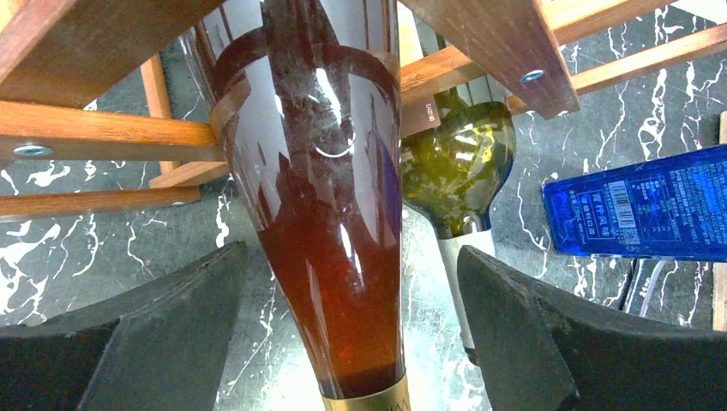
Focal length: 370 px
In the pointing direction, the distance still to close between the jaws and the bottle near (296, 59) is 0.015 meters.
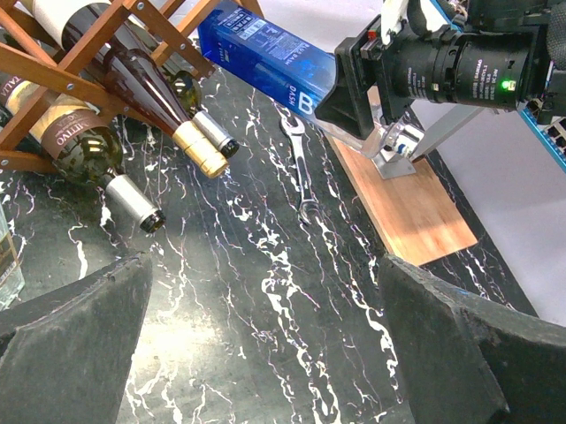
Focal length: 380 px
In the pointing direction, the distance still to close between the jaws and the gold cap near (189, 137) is 0.247 meters.
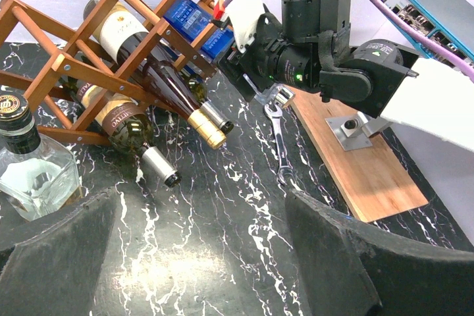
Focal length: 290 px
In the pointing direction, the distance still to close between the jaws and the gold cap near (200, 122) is 0.241 meters.
